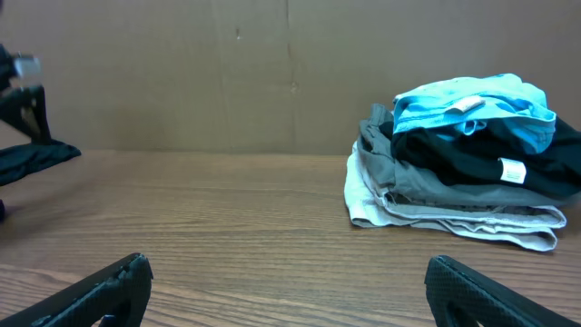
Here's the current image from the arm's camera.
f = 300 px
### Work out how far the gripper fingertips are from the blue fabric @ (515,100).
around 0.41 meters

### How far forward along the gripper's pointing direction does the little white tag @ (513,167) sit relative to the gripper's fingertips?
around 0.26 meters

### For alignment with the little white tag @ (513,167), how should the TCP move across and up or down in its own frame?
0.28 meters right, then 0.09 meters down

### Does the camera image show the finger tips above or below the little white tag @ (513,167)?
below

